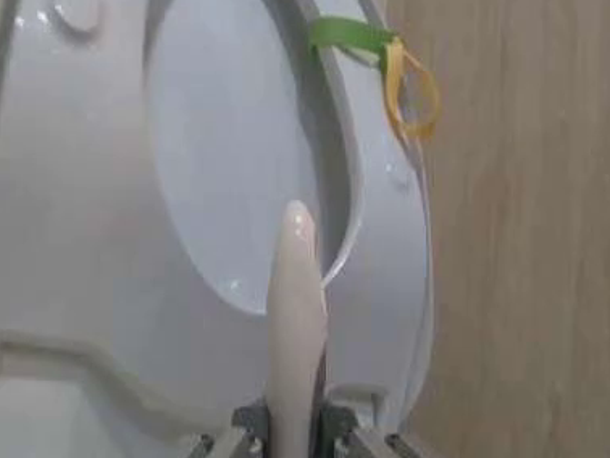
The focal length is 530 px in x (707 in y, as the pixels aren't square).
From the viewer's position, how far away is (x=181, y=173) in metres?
0.443

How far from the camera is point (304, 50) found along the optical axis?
21.32 inches

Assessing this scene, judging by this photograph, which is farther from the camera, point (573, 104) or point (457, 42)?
point (457, 42)

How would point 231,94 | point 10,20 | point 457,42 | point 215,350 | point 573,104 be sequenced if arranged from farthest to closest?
point 457,42 > point 573,104 > point 231,94 > point 215,350 > point 10,20

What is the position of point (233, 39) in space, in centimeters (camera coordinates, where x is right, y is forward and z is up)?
(-7.1, 51.0, 13.8)

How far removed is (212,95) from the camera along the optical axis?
481mm

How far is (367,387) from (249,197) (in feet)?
0.553

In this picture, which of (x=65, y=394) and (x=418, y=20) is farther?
(x=418, y=20)

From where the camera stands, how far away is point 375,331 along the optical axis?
0.453 m

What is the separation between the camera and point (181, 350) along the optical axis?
14.39 inches

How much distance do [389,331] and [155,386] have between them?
8.14 inches

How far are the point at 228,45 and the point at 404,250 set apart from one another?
221 millimetres

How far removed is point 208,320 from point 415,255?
210 millimetres

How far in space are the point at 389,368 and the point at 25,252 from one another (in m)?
0.310

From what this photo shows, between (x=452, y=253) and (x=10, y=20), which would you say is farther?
(x=452, y=253)

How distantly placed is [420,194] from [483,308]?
30.5cm

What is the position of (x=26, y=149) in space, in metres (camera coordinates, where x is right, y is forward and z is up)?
(-0.162, 0.294, 0.035)

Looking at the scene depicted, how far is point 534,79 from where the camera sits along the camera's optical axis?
0.769 m

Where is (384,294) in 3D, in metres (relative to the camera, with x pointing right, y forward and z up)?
(0.069, 0.458, -0.043)

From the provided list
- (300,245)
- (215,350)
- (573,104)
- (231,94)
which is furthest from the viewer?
(573,104)

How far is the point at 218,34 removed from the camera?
1.640ft

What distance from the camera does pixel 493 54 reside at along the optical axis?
0.829 m

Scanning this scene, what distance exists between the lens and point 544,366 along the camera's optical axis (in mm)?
682
